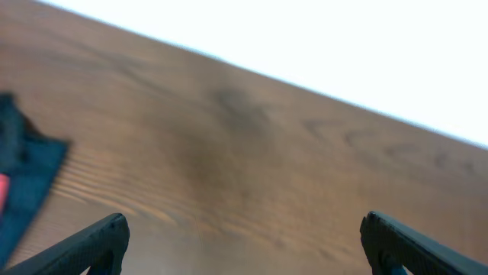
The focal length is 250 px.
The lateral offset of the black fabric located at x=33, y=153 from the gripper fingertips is 30.1 centimetres left.
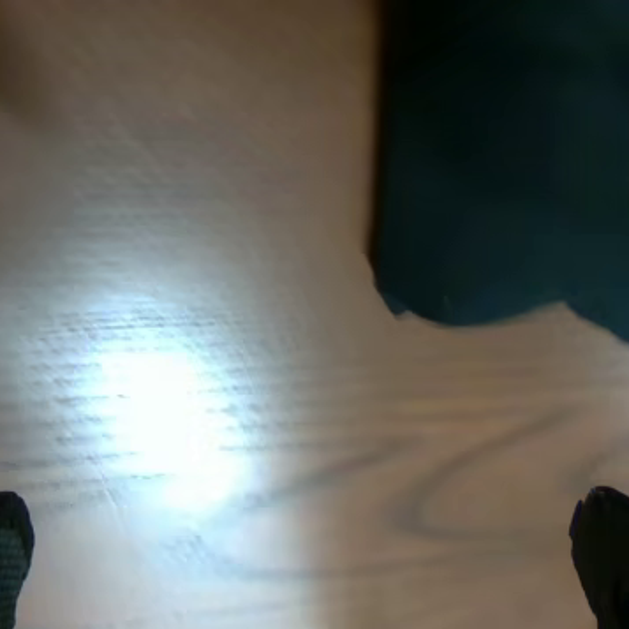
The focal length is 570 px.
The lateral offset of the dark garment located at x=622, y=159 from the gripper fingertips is 11.3 centimetres right.
